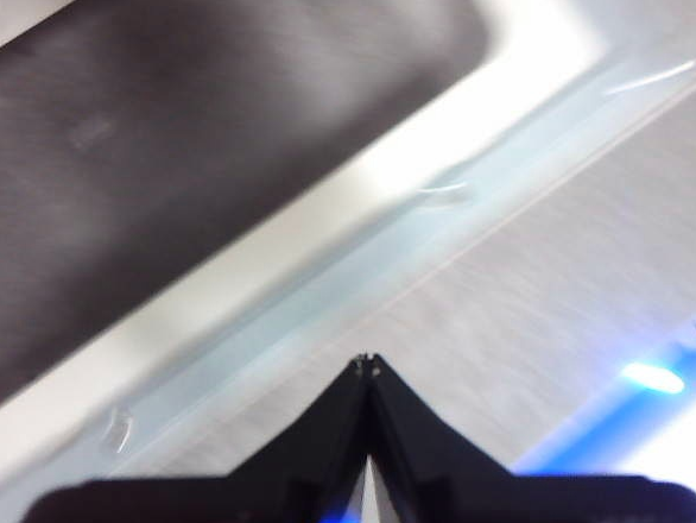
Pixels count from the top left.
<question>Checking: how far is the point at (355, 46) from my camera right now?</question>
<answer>22.7cm</answer>
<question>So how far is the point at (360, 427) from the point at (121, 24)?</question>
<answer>19.5cm</answer>
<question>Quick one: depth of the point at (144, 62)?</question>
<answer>22.0cm</answer>
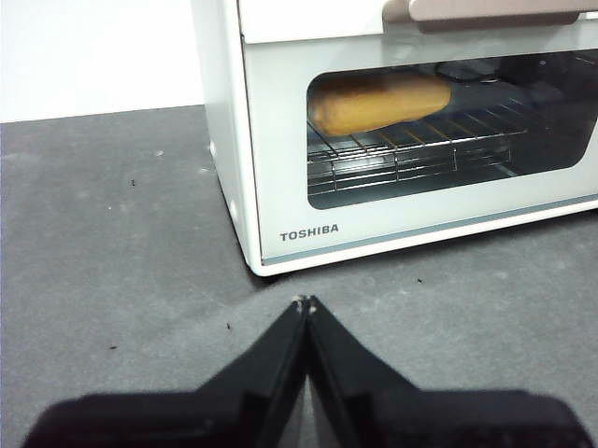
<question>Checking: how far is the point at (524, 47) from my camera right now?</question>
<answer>26.2cm</answer>
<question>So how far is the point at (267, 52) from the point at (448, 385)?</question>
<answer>21.2cm</answer>
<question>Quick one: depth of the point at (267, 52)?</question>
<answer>22.0cm</answer>
